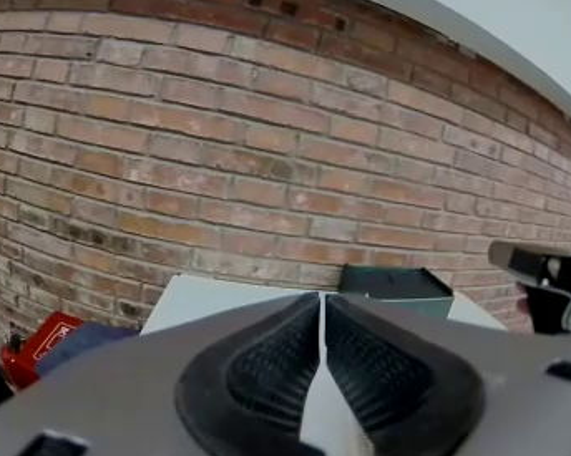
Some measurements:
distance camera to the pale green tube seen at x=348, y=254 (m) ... Can't see any pale green tube
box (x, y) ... x=397, y=282
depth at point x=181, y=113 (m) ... 0.47
